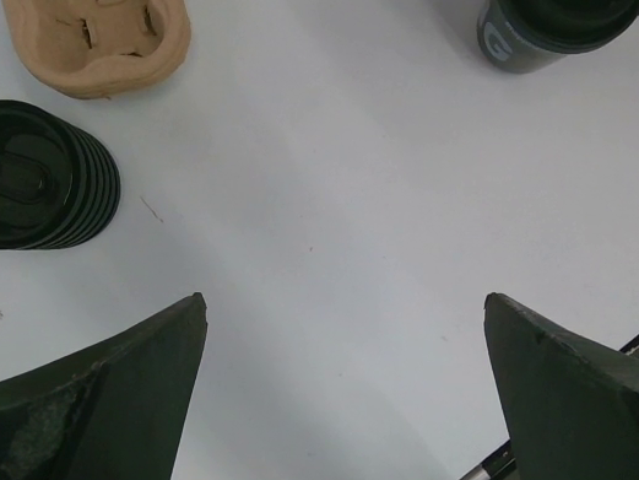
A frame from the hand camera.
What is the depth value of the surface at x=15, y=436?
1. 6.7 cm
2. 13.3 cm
1
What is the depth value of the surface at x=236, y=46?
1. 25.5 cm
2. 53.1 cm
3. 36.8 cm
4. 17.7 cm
3
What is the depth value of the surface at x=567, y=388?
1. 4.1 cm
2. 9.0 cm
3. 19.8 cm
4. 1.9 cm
2
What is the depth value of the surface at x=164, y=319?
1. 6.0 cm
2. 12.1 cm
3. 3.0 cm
2
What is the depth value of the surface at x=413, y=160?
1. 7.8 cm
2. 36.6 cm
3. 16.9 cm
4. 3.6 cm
2
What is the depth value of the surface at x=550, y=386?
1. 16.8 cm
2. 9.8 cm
2
